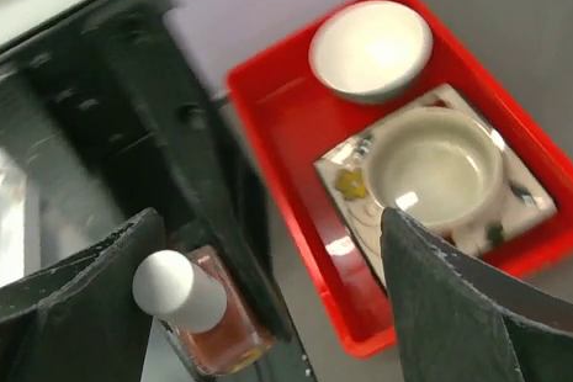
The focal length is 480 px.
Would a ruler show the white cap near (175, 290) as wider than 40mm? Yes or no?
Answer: no
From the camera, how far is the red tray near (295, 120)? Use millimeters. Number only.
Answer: 723
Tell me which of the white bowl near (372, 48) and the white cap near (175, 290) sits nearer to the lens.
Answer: white cap
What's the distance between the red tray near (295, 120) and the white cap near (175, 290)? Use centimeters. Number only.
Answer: 61.3
